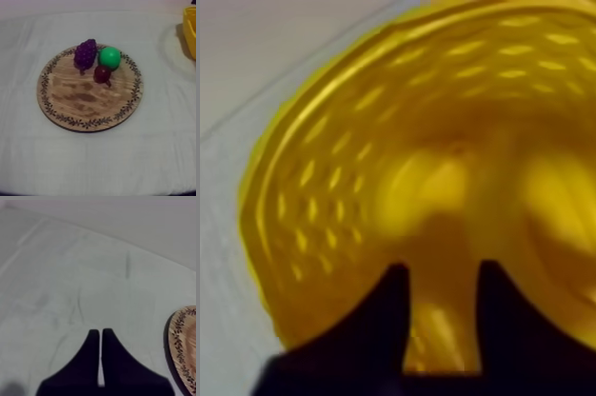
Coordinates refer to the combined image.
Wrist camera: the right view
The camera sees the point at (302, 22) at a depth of 28.8 cm.
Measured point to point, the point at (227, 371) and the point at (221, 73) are 23.9 cm apart.
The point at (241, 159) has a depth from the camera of 29.9 cm.
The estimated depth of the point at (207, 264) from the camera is 30.1 cm.
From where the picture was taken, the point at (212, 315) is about 29.6 cm away.
